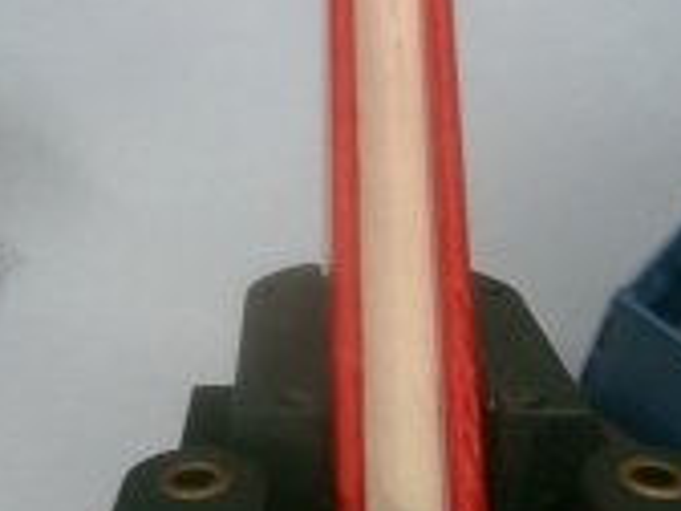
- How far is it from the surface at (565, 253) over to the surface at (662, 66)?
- Best guess: 0.114 metres.
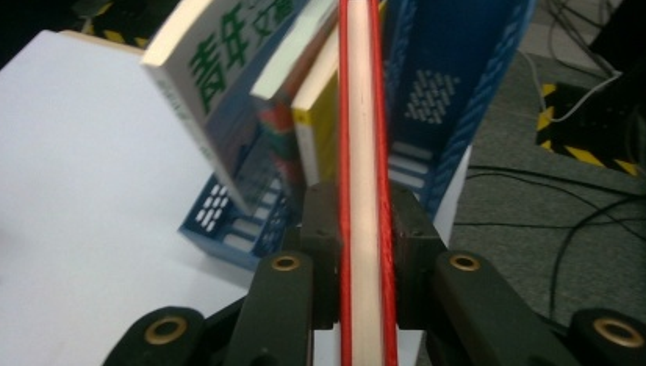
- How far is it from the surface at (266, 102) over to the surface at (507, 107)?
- Best guess: 1.323 metres.
